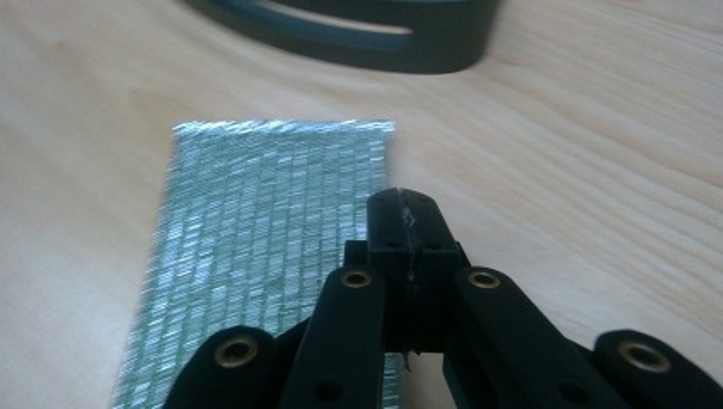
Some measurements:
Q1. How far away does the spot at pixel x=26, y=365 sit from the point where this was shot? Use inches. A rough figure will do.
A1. 5 in

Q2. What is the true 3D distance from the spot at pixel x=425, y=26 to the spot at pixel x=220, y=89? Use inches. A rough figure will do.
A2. 4 in

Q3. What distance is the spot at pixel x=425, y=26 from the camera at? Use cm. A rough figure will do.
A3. 18 cm

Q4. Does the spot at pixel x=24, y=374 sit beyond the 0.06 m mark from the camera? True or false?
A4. true

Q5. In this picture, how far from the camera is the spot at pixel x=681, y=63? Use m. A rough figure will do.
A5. 0.20 m

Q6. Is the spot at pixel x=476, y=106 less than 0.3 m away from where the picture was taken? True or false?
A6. true

